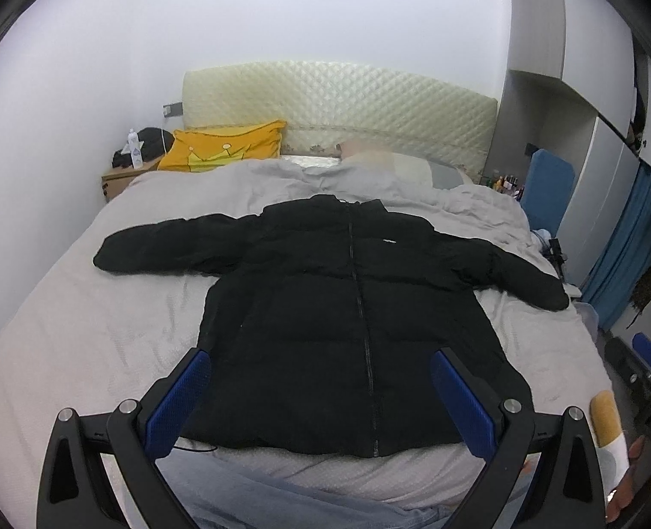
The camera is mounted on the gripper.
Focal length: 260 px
> How far does the yellow pillow lie from the point of view of this shot?
43.9 inches.
> Let me know whether the spot at pixel (159, 322) is farther from the camera than 10 inches.
Yep.
> Which one is closer up, the spot at pixel (138, 188) or the nightstand?
The spot at pixel (138, 188).
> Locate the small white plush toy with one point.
No small white plush toy in view.
> What distance is the black puffer jacket near (351, 319) from the camera at?
17.1 inches.
